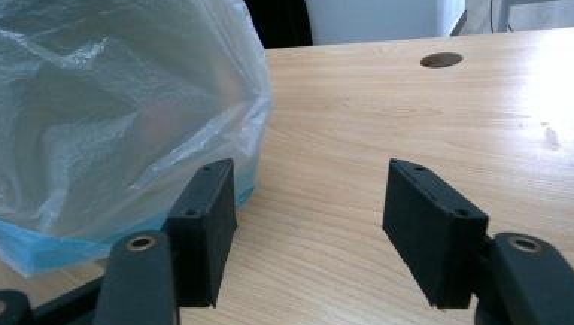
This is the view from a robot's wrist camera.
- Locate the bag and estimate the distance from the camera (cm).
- (102, 114), 16.9 cm
